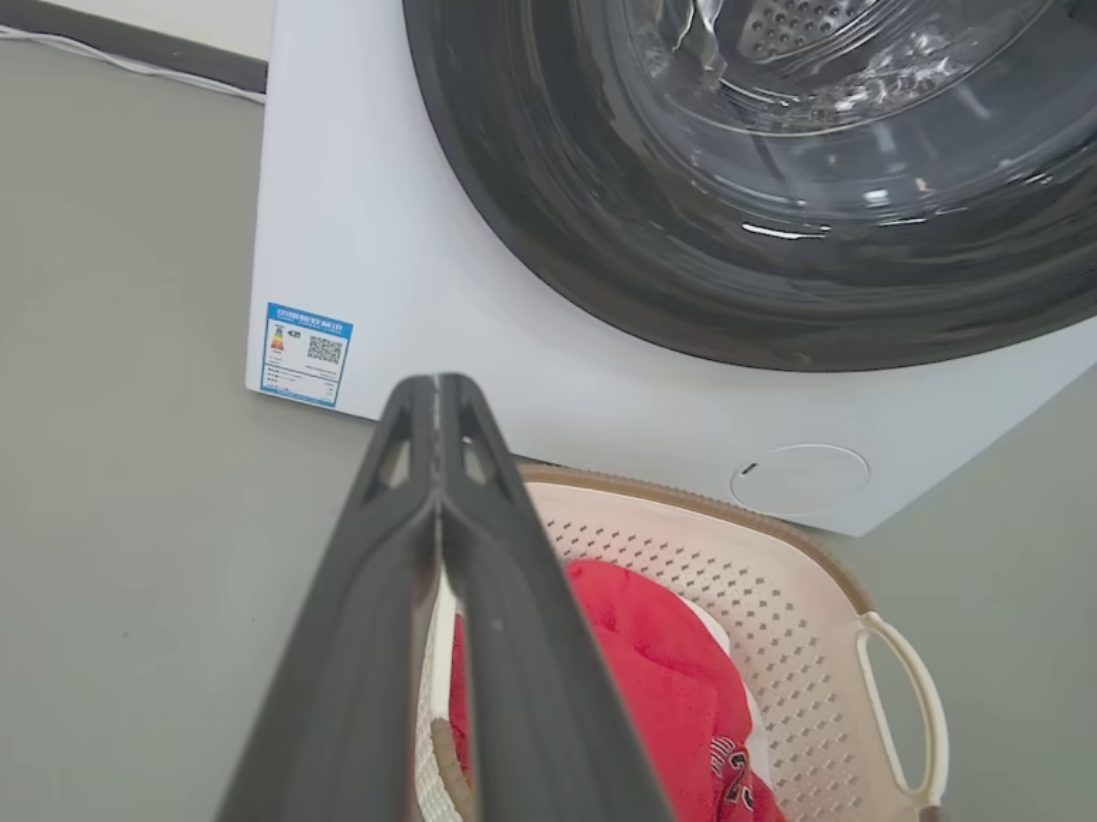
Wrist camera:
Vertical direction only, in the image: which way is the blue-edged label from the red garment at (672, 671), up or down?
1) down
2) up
2
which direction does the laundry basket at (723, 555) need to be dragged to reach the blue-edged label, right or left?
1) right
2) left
2
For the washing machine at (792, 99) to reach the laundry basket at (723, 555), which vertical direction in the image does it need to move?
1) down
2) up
1
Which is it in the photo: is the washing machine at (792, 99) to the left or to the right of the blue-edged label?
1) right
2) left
1
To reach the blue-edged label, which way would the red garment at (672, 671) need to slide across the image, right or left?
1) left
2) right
1
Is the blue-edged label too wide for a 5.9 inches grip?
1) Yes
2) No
2
